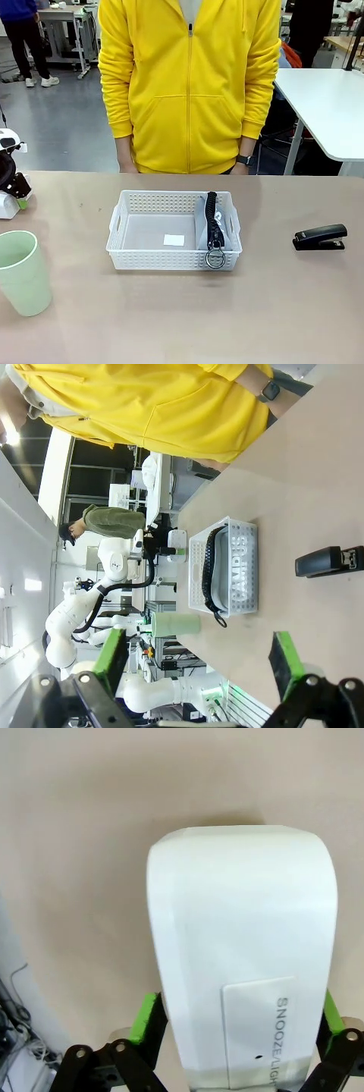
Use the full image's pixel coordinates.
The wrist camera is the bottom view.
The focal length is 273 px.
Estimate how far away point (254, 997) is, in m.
0.079
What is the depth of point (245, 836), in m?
0.075
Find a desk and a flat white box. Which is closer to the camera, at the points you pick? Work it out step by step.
Desk: pixel (64, 841), depth ≈ 11.9 cm
Flat white box: pixel (241, 918), depth ≈ 6.9 cm
Depths: 6.9 < 11.9
Closer: flat white box
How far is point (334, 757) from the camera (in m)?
0.106
